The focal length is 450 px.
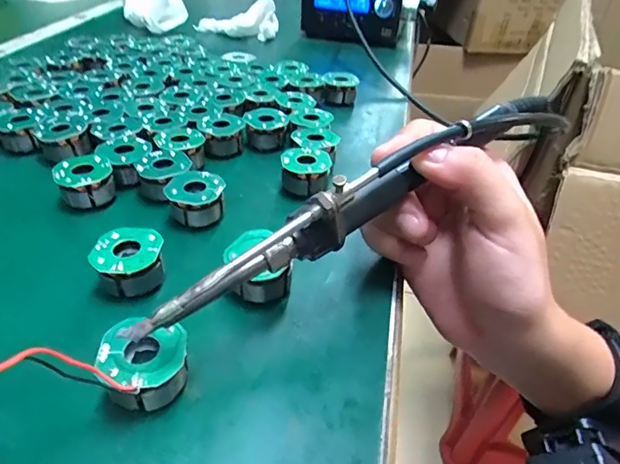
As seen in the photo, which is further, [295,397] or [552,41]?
[552,41]

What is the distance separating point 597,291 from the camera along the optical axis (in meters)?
0.433

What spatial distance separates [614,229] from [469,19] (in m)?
1.496

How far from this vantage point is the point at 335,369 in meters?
0.181

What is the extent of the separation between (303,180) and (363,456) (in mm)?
161

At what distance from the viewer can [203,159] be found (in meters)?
0.305

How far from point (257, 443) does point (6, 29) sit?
844 mm

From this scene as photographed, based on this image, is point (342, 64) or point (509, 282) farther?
point (342, 64)

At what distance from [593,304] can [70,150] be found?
0.469m

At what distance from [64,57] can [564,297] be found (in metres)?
0.522

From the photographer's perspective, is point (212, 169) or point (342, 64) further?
point (342, 64)

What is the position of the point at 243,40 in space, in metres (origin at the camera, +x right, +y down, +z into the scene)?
(-0.083, -0.238, 0.560)

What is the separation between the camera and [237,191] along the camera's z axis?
0.930 feet

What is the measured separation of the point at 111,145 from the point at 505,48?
5.420 ft

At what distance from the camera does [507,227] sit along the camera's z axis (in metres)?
0.173

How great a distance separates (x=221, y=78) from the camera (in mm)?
385

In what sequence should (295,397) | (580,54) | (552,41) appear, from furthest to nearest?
(552,41) → (580,54) → (295,397)

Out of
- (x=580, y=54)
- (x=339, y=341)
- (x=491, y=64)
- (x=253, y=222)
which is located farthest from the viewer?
(x=491, y=64)

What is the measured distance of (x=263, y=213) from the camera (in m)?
0.270

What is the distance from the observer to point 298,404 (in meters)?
0.170

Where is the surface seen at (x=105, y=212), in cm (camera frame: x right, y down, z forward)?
(-11.8, -1.1, 26.1)

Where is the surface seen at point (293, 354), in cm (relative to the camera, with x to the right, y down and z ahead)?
(-0.7, 5.1, 18.9)

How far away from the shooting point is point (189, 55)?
0.423 metres
